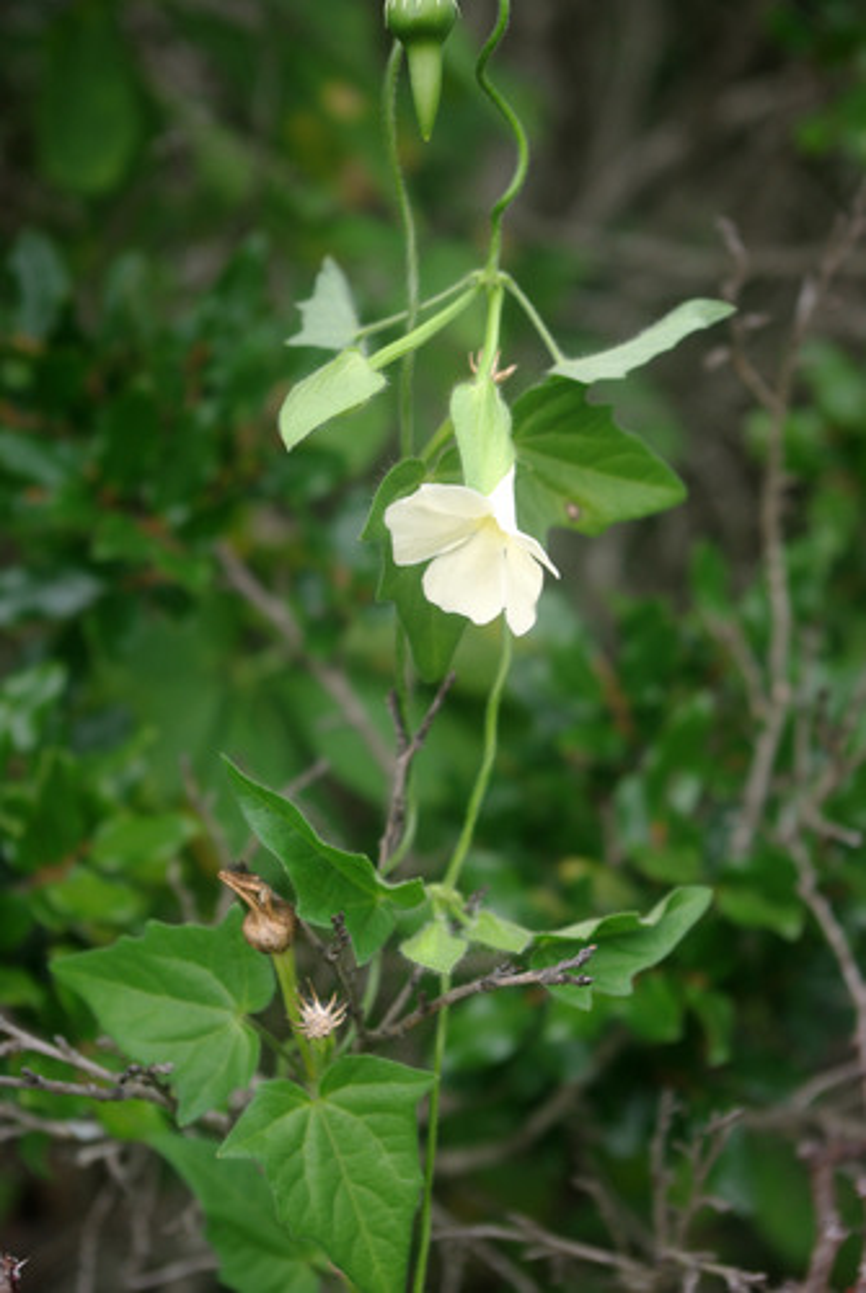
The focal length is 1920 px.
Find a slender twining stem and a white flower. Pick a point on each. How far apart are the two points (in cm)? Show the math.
Slender twining stem: pixel (409, 234), depth ≈ 48.2 cm
White flower: pixel (471, 552), depth ≈ 45.8 cm
Difference in the image plane ≈ 8.2 cm
Depth difference = 48.2 - 45.8 = 2.4 cm
Straight-line distance = √(difference in the image plane² + depth difference²) = √(8.2² + 2.4²) = 8.5 cm
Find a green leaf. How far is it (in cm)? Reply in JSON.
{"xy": [407, 583], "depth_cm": 47.7}
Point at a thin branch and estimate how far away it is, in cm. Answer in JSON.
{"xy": [492, 986], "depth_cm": 46.6}
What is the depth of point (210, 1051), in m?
0.485
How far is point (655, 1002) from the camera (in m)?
0.640
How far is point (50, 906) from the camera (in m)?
0.630
